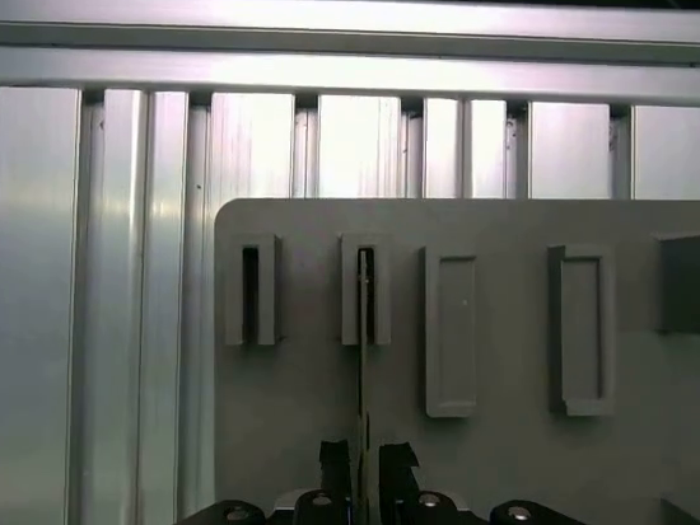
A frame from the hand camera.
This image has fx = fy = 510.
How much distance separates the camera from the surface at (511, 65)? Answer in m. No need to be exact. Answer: roughly 0.19 meters
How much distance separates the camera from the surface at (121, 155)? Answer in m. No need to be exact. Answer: roughly 0.19 meters
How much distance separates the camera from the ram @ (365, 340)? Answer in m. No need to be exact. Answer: roughly 0.16 meters
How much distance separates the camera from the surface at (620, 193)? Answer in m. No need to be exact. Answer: roughly 0.20 meters
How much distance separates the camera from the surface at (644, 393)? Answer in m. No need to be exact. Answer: roughly 0.18 meters
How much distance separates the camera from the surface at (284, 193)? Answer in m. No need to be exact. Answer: roughly 0.19 meters
